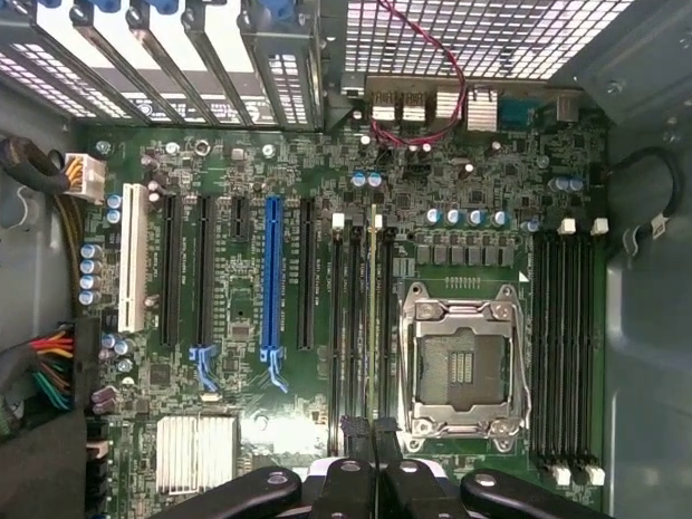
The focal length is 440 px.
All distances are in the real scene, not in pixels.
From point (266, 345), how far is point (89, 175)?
138 mm

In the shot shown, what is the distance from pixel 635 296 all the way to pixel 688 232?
0.051m

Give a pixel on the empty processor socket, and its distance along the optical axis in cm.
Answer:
(461, 368), 26.6 cm

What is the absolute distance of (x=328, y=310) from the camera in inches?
10.56

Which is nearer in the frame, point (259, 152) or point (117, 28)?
point (117, 28)

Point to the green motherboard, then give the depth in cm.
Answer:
(439, 184), 27.3 cm

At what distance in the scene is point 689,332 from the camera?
212mm

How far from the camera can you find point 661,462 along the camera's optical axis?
0.739ft

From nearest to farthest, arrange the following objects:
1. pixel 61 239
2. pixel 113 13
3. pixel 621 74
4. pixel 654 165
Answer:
pixel 113 13, pixel 621 74, pixel 654 165, pixel 61 239

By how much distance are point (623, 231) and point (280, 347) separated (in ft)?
0.715

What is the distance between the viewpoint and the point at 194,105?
23.7 cm

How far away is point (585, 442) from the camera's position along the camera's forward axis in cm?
26.5

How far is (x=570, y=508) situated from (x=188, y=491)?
0.236 m

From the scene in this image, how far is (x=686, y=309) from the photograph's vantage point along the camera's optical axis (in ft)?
0.704

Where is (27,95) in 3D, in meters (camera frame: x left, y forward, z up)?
(0.162, 0.223, 0.083)

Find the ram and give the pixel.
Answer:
(372, 318)

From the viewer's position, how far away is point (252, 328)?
0.267 metres

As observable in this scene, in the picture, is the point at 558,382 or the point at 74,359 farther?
the point at 558,382

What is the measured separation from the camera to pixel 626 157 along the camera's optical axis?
0.253 m

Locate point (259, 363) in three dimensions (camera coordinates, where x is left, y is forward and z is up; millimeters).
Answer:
(52, 266, -63)
